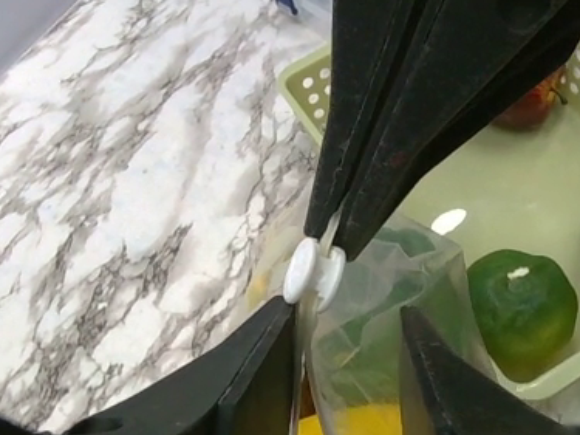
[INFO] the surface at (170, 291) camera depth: 0.47 m
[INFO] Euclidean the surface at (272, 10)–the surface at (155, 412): 0.61 m
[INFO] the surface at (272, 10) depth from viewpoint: 0.64 m
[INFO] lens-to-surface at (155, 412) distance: 0.08 m
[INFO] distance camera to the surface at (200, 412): 0.08 m
